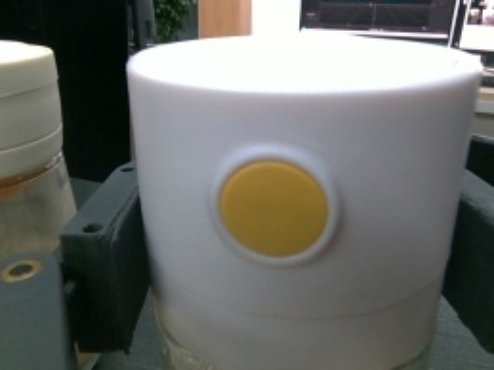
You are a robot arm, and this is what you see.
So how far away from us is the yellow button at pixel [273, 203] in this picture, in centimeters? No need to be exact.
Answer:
6 centimeters
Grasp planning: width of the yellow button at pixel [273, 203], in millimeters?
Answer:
16 millimeters
